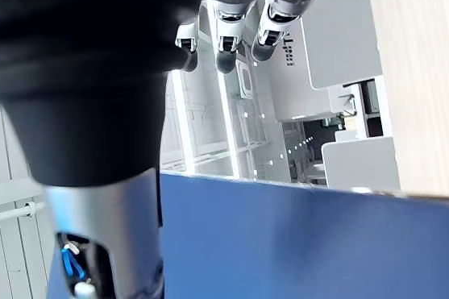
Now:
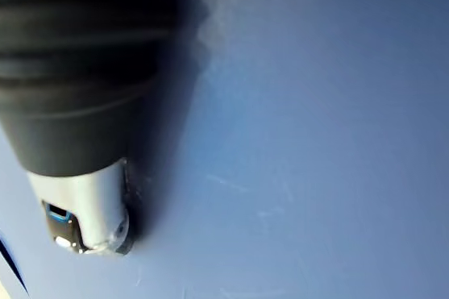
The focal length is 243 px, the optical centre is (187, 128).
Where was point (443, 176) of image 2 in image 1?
out of view
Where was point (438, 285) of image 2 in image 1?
out of view
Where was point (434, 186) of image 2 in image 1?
out of view
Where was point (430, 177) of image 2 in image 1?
out of view
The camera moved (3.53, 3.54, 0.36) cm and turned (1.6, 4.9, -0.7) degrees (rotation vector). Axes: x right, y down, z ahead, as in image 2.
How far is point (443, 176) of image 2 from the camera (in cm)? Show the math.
In image 1: out of view, so can't triangulate
Depth ≈ 9.3 cm
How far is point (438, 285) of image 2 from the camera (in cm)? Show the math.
In image 1: out of view, so can't triangulate
Depth ≈ 10.5 cm
